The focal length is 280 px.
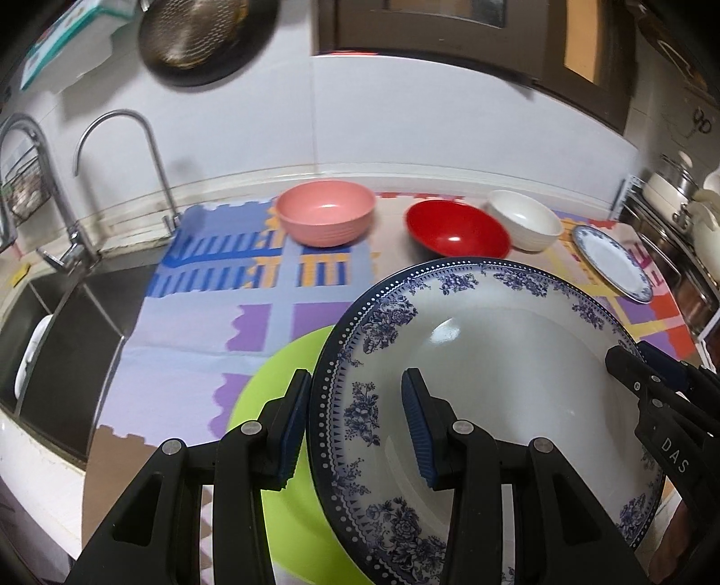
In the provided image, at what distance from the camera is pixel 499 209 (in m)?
0.383

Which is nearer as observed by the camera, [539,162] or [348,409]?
[348,409]

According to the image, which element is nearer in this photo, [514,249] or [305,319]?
[305,319]

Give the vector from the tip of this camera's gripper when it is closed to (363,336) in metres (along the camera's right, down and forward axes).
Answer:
(0.004, -0.020, 0.007)

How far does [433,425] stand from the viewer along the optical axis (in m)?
0.077

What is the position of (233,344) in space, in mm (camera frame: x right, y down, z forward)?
(-118, 37, 245)

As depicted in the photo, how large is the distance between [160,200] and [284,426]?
52.0cm

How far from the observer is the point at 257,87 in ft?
0.958

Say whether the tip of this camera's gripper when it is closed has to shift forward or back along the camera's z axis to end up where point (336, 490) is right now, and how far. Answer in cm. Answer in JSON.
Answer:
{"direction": "back", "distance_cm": 4.7}

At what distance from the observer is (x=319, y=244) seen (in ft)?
1.042

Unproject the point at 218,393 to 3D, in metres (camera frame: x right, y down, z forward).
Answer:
(-0.120, 0.076, 0.210)

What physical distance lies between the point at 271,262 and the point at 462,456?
310 millimetres

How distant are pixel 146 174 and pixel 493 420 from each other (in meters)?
0.593

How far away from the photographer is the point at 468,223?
0.311m

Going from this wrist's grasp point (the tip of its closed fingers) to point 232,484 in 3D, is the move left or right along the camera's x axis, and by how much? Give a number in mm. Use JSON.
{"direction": "left", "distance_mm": 30}

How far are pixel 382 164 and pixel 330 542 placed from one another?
481 millimetres

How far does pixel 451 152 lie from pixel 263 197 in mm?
324

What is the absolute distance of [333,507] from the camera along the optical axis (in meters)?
0.077

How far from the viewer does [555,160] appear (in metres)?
0.387

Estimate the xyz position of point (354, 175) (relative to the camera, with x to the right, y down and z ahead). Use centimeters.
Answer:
(-0.4, -21.1, 41.3)

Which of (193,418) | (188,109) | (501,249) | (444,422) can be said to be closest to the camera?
(444,422)

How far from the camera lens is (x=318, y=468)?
8.9cm

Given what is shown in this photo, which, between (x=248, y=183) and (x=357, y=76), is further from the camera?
(x=248, y=183)

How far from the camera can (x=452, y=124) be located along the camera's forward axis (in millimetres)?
357

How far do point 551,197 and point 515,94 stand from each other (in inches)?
9.09

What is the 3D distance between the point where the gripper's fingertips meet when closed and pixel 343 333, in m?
0.023

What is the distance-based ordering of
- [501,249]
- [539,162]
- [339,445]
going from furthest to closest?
1. [539,162]
2. [501,249]
3. [339,445]
